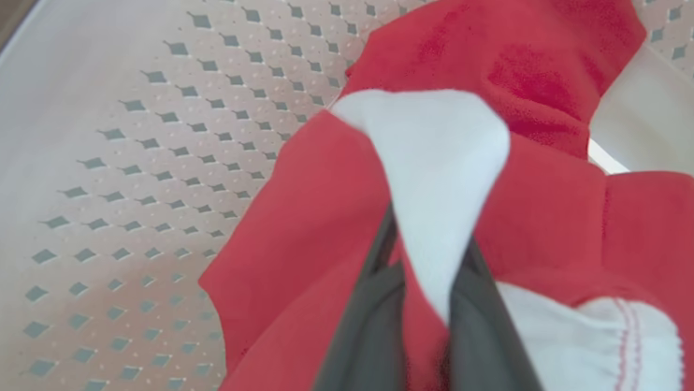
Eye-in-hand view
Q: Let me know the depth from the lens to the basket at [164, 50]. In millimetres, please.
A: 190
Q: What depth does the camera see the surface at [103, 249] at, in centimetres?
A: 23
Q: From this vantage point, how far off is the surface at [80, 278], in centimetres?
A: 22
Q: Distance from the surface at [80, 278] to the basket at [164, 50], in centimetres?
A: 11
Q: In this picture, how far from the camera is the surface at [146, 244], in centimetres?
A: 25
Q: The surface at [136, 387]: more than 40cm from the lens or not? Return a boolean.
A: false
